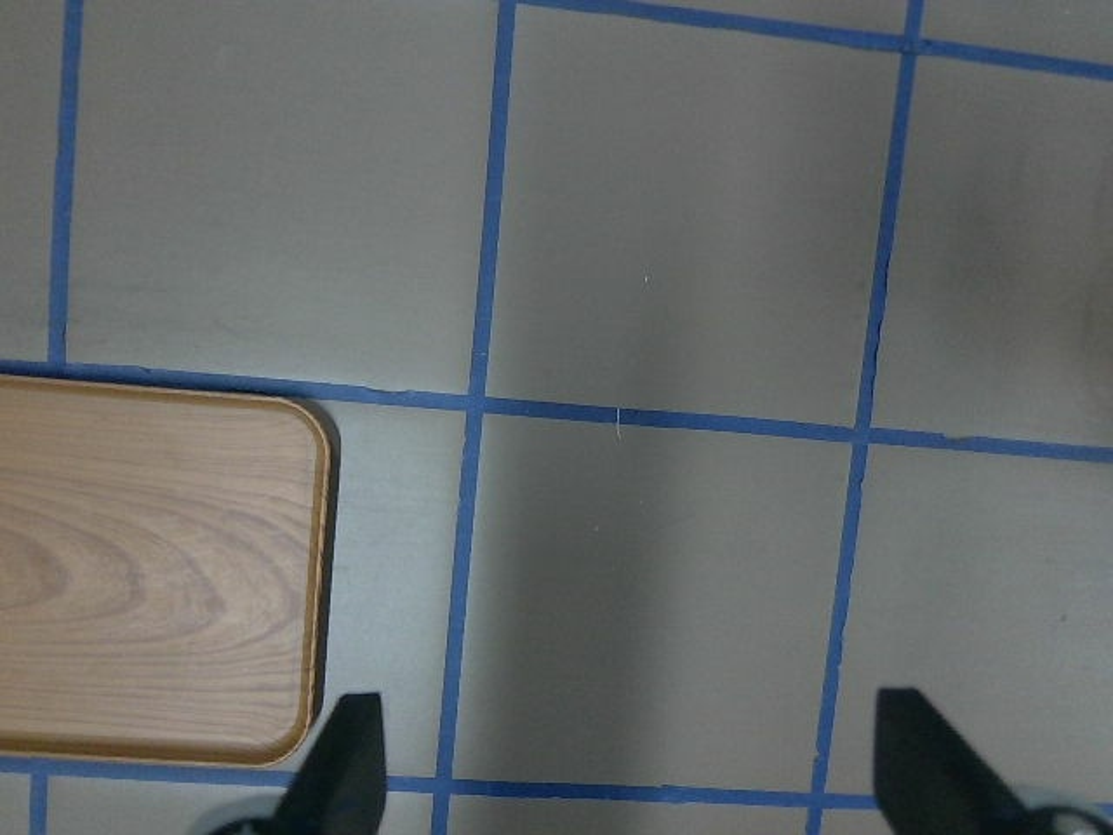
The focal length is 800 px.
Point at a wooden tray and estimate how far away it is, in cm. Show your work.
Pixel: (141, 574)
Edge pixels: (149, 757), (166, 391)
Apparent span = √((166 − 149)² + (757 − 391)²) = 366 px
Physical span ≈ 22.2 cm
Depth = focal length × physical span / apparent span = 800 × 22.2 / 366 = 48.5 cm
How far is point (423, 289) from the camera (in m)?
0.479
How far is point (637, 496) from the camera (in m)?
0.498
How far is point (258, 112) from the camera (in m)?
0.464
